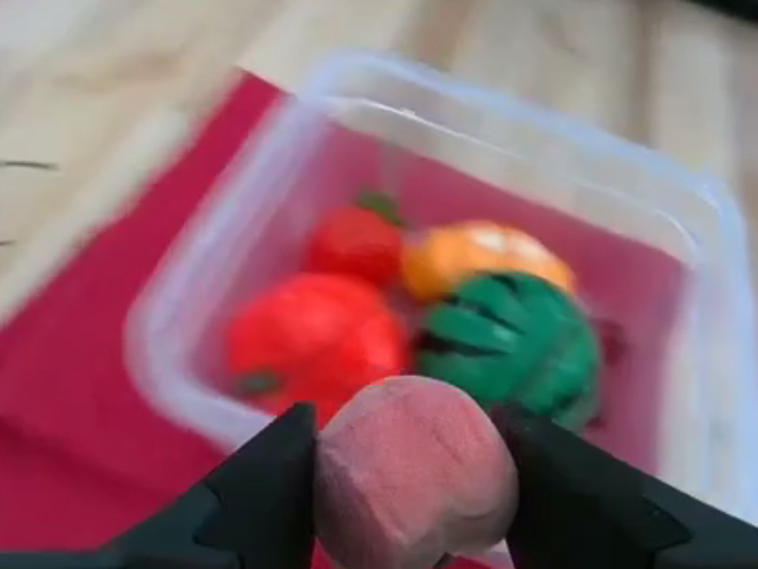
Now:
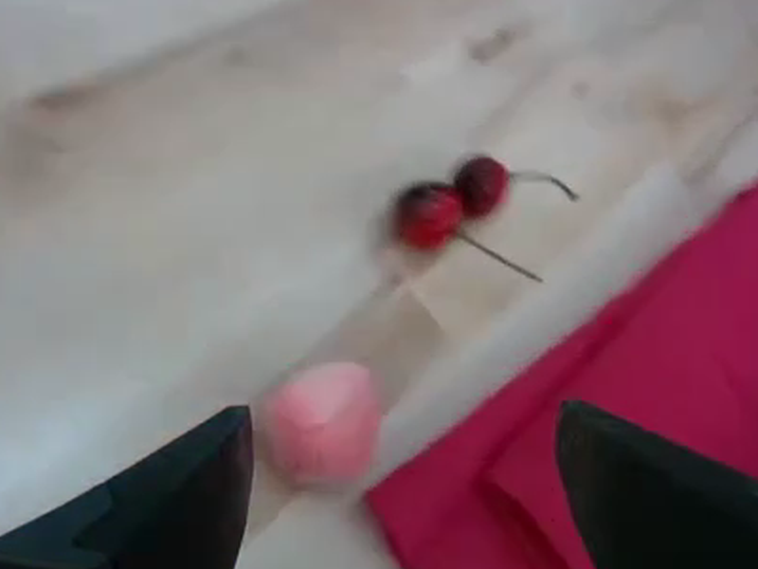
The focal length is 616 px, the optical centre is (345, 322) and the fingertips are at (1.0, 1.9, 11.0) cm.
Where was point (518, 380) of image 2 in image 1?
[7, 326]
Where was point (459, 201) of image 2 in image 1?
out of view
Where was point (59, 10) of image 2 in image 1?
out of view
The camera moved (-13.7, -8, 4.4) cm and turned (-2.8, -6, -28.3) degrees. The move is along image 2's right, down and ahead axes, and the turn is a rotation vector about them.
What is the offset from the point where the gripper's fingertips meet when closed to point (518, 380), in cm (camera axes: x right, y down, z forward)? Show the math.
Same point in image 1: (7, 326)
Lens distortion: small
Without the rotation = (7, 326) rotated by (2.8, 6, 28.3) degrees = (126, 159)
Parallax in x = 126 - 518 = -392 px
Pixels from centre = 126 - 345 = -219 px
Depth = (focal length * move right - pixels from centre * move ahead) / parallax = (616 * (-13.7) - (-219) * 4.4) / (-392) = (-8439.2 - (-963.6)) / (-392) = -7475.6 / (-392) = 19.1 cm
Right of the camera = (x - centre x) * depth / focal length = (518 - 345) * 19.1 / 616 = 5.4 cm
Down from the camera = (y - centre y) * depth / focal length = (380 - 322) * 19.1 / 616 = 1.8 cm
Offset = (right, down, depth) - fingertips = (5.4, 1.8, 19.1) - (1.0, 1.9, 11.0) = (4.4, -0.1, 8.1) cm
If I closed now, would that point be between the fingertips? no
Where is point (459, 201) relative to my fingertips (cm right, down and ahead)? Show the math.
Same point in image 1: out of view, so can't triangulate
Depth by eye ≈ 19.3 cm
Right of the camera = (x - centre x) * depth / focal length = (459 - 345) * 19.3 / 616 = 3.6 cm
Down from the camera = (y - centre y) * depth / focal length = (201 - 322) * 19.3 / 616 = -3.8 cm
Offset = (right, down, depth) - fingertips = (3.6, -3.8, 19.3) - (1.0, 1.9, 11.0) = (2.6, -5.7, 8.3) cm
If I closed now, would that point be between the fingertips? no
